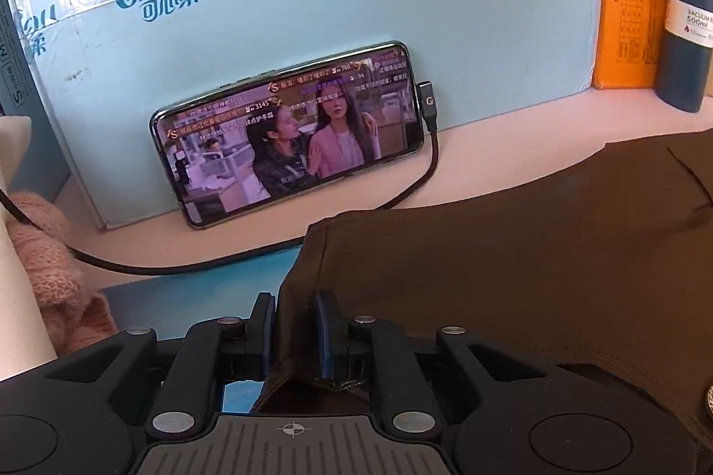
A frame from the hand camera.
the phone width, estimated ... 0.075 meters
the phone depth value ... 0.237 meters
